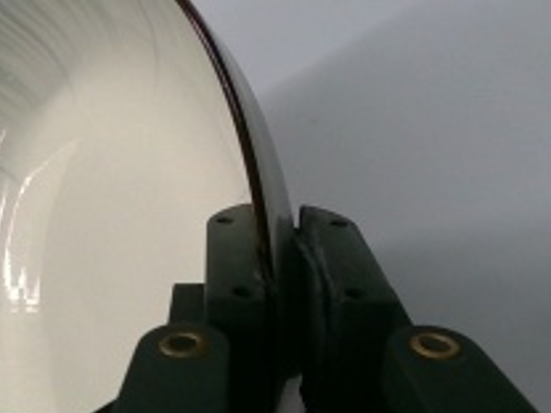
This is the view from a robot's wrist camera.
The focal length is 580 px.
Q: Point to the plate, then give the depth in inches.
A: <88, 181>, 7 in
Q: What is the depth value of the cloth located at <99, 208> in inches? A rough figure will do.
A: can't see any cloth
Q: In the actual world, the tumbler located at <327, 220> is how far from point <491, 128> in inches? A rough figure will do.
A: tumbler not visible
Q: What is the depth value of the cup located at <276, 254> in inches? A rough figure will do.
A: not found
